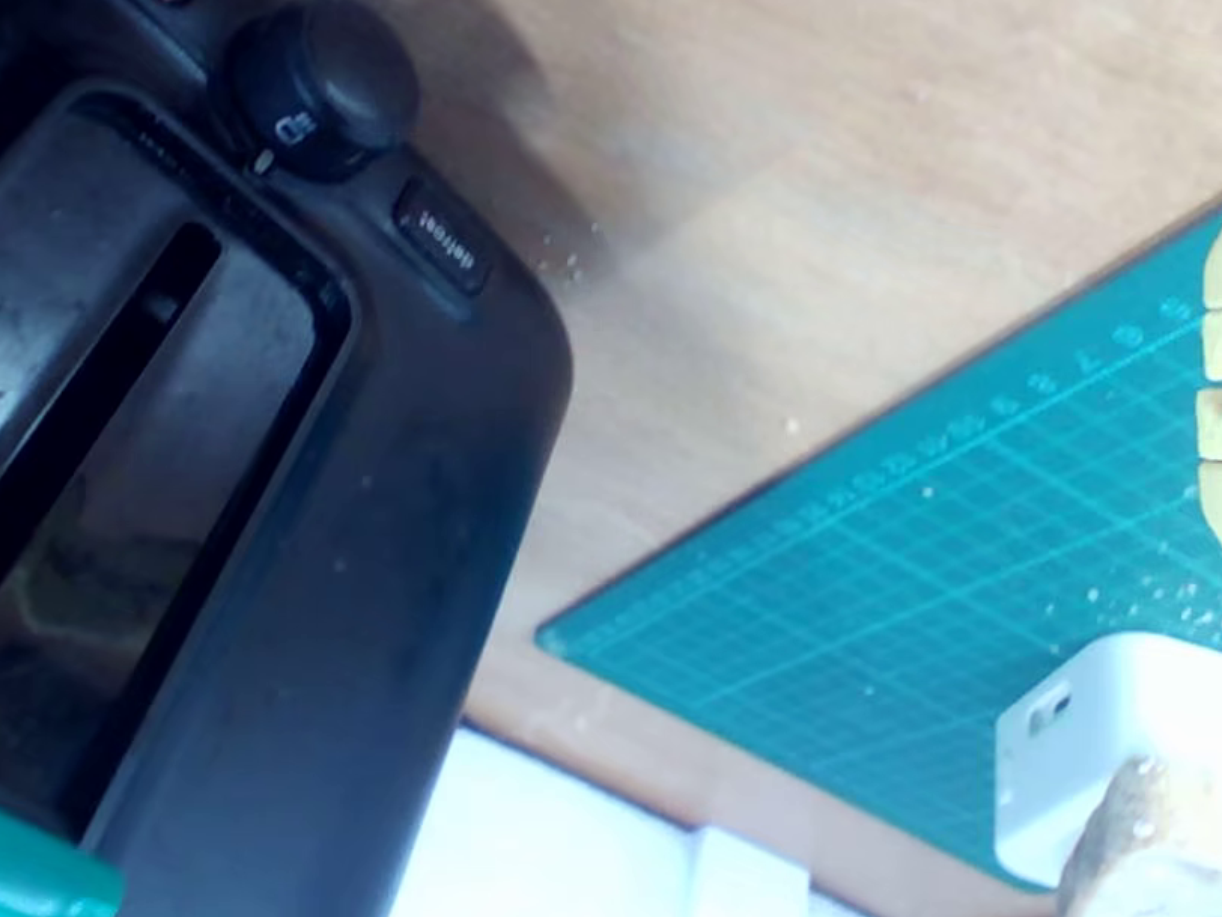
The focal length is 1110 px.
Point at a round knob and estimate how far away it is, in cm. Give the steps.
Location: (321, 85)
Endpoints: (239, 133), (398, 42)
Size in the image = √((398 - 239)² + (133 - 42)²) = 183 px
Physical size ≈ 4.1 cm
Depth = focal length × physical size / size in the image = 1110 × 4.1 / 183 = 24.9 cm
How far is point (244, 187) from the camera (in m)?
0.237
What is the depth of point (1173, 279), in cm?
29.6
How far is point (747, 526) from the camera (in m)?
0.434
